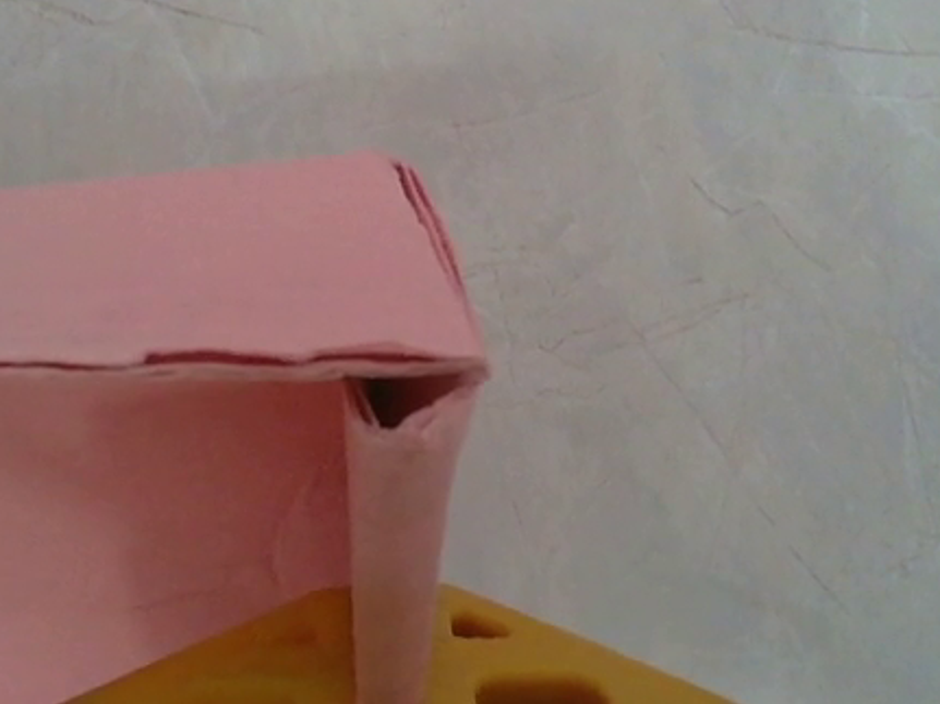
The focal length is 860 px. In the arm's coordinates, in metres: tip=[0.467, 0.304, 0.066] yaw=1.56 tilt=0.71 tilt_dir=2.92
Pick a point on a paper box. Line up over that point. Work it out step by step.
Paper box: pixel (18, 441)
Where the gripper would land: (331, 599)
Gap right in the picture ≈ -0.049 m
Gap up in the picture ≈ 0.024 m
Picture right, in the arm's axes = (cos(yaw), sin(yaw)) = (cos(1.56), sin(1.56)) = (0.011, 1.000)
Picture up, in the arm's axes = (-sin(yaw), cos(yaw)) = (-1.000, 0.011)
Move = gap right × picture right + gap up × picture up = -0.049 × (0.011, 1.000) + 0.024 × (-1.000, 0.011) = (-0.025, -0.049) m
New position = tip + move = (0.467, 0.304) + (-0.025, -0.049) = (0.442, 0.255) m
Length of the move = √((-0.025)² + (-0.049)²) = 0.055 m
Lined up already (within 0.02 m)? 0.055 ≥ 0.02, so no
